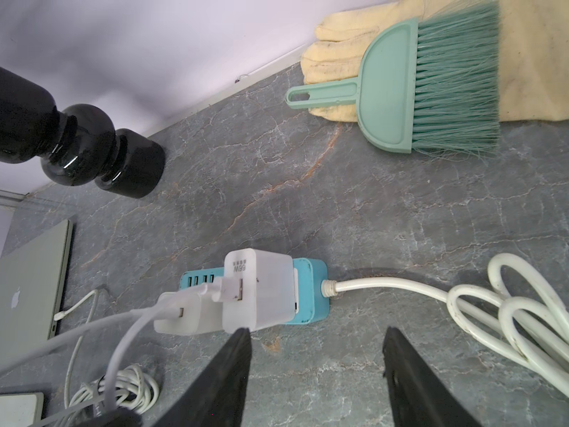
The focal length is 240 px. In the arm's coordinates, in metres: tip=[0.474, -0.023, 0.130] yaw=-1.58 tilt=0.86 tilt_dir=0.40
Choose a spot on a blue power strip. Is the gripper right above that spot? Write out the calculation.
Blue power strip: at (314, 304)
Where the gripper would land: (373, 318)
Gap right in the picture ≈ -0.040 m
Gap up in the picture ≈ 0.010 m
Picture right, in the arm's axes = (cos(yaw), sin(yaw)) = (cos(-1.58), sin(-1.58)) = (-0.009, -1.000)
Picture up, in the arm's axes = (-sin(yaw), cos(yaw)) = (1.000, -0.009)
Move = gap right × picture right + gap up × picture up = -0.040 × (-0.009, -1.000) + 0.010 × (1.000, -0.009) = (0.010, 0.040) m
Target = tip + move = (0.474, -0.023) + (0.010, 0.040) = (0.484, 0.017) m
Length of the move = √(0.010² + 0.040²) = 0.041 m
Lined up (within 0.02 m)? 0.041 ≥ 0.02, so no
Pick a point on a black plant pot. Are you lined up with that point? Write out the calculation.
Black plant pot: at (107, 163)
Where the gripper would land: (373, 318)
Gap right in the picture ≈ -0.330 m
Gap up in the picture ≈ 0.168 m
Picture right, in the arm's axes = (cos(yaw), sin(yaw)) = (cos(-1.58), sin(-1.58)) = (-0.009, -1.000)
Picture up, in the arm's axes = (-sin(yaw), cos(yaw)) = (1.000, -0.009)
Move = gap right × picture right + gap up × picture up = -0.330 × (-0.009, -1.000) + 0.168 × (1.000, -0.009) = (0.171, 0.328) m
Target = tip + move = (0.474, -0.023) + (0.171, 0.328) = (0.645, 0.305) m
Length of the move = √(0.171² + 0.328²) = 0.370 m
Lined up (within 0.02 m)? 0.370 ≥ 0.02, so no
